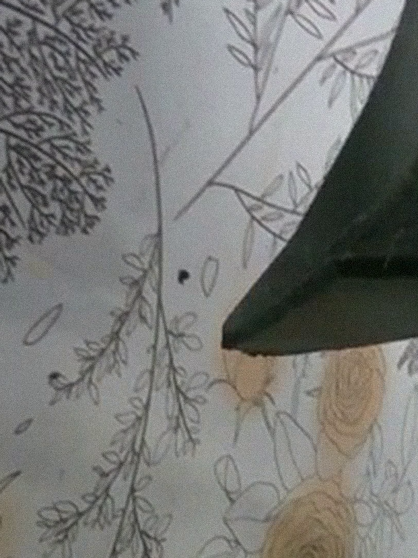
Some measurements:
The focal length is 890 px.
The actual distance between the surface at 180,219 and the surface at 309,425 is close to 0.06 m.
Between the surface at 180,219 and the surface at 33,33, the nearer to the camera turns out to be the surface at 33,33.
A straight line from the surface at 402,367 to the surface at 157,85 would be 0.10 m long.
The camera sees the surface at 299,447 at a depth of 0.20 m.
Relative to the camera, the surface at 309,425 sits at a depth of 0.20 m.
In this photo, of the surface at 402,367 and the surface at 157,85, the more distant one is the surface at 402,367.
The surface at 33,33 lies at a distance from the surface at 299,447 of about 0.10 m.
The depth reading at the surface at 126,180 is 0.15 m.
